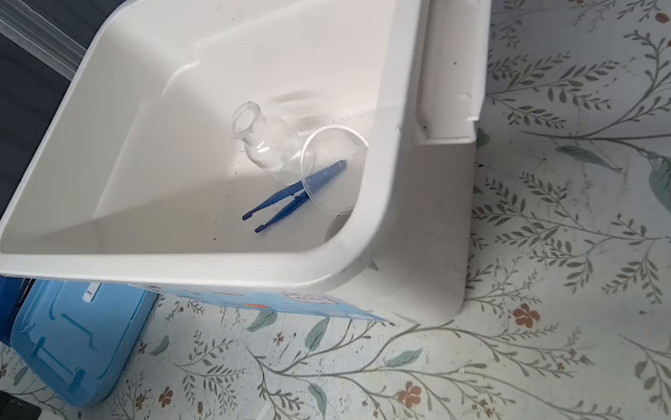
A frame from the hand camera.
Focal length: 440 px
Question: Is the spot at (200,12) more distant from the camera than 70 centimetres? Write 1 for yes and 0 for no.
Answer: 0

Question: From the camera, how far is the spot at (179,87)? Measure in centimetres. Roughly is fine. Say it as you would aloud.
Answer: Forty-three centimetres

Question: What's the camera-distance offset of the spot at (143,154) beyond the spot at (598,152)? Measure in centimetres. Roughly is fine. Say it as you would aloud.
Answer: Twelve centimetres

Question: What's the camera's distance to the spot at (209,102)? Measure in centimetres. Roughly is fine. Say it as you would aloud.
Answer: Forty-five centimetres

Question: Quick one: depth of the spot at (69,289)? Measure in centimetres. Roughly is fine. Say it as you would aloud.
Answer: Fifty-seven centimetres

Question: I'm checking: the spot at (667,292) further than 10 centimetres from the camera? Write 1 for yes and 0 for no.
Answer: 1

